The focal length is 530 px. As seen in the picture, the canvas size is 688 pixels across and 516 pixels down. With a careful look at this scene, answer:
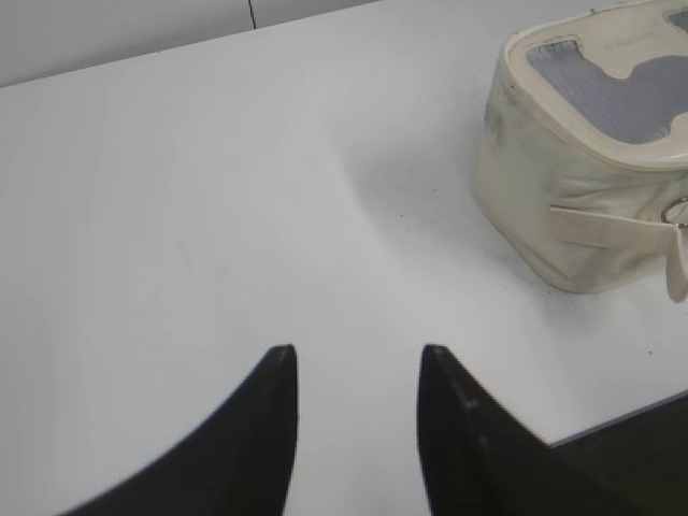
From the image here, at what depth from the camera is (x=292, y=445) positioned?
0.369ft

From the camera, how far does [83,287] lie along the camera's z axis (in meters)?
0.44

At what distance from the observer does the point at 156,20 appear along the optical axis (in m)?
0.65

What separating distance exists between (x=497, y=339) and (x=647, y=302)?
4.62 inches

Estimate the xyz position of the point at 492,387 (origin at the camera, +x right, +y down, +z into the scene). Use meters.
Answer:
(0.102, 0.101, 0.364)

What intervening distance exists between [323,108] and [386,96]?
2.75 inches

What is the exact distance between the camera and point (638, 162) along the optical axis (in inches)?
11.77

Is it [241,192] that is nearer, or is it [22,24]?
[241,192]

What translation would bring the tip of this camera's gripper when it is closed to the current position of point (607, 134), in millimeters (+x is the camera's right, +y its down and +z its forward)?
(150, -97, 190)

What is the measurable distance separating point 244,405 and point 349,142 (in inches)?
18.05

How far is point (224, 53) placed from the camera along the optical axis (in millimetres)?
644

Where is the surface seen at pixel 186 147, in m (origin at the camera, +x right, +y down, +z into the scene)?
(-0.160, -0.094, 0.540)

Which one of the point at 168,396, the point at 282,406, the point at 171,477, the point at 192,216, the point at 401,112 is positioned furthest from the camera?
the point at 401,112

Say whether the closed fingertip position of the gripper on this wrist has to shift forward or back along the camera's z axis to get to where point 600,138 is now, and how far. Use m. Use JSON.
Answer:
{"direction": "forward", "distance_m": 0.191}

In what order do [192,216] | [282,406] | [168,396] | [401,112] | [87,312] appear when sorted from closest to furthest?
[282,406]
[168,396]
[87,312]
[192,216]
[401,112]

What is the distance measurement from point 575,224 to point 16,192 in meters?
0.50

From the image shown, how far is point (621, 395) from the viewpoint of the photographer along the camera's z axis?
355 mm

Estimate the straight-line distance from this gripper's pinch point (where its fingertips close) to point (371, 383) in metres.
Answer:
0.26

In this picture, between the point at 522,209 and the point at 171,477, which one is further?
the point at 522,209

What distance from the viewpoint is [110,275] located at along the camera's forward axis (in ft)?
1.46

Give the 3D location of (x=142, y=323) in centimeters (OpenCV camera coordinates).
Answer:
(-15.7, 6.5, 41.5)

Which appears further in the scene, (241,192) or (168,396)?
(241,192)

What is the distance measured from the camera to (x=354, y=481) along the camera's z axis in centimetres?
33.2

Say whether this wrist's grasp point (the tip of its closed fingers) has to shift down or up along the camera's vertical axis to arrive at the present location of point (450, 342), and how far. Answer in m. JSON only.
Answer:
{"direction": "down", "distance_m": 0.039}

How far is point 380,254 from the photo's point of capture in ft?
1.45

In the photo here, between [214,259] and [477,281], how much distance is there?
0.717 ft

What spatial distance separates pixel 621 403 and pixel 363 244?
0.22 m
